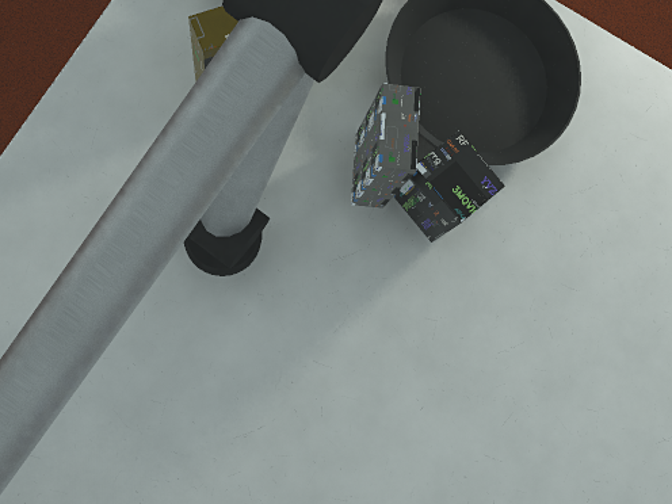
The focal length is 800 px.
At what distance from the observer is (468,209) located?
0.804m

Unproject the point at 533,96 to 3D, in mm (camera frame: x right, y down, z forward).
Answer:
(243, -191, 965)

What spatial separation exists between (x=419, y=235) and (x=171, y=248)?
1.585 feet

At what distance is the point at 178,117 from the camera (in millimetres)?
461

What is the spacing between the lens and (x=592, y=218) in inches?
37.59

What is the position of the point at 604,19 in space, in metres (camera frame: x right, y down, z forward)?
(0.613, -0.529, 1.764)

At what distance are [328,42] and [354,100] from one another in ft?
1.677

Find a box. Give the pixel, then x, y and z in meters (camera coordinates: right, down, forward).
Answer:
(386,145), at (0.048, -0.101, 0.754)

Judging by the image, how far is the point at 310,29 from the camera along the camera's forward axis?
0.432 meters

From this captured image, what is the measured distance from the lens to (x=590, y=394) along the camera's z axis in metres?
0.921

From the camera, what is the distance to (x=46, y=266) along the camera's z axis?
0.866 metres

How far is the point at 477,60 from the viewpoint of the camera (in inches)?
37.89

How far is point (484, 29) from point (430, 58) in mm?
83

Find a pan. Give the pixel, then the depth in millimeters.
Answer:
(484, 52), 965 millimeters

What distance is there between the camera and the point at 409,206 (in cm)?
90.1
